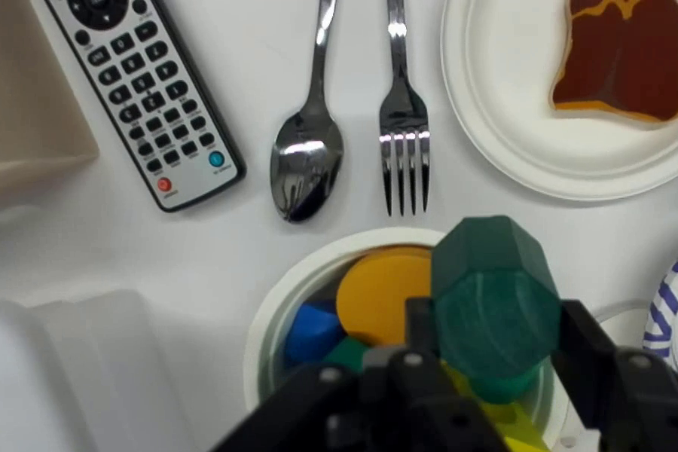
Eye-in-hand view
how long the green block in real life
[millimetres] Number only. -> 52
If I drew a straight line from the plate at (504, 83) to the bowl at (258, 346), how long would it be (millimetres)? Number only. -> 176
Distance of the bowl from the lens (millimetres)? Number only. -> 256
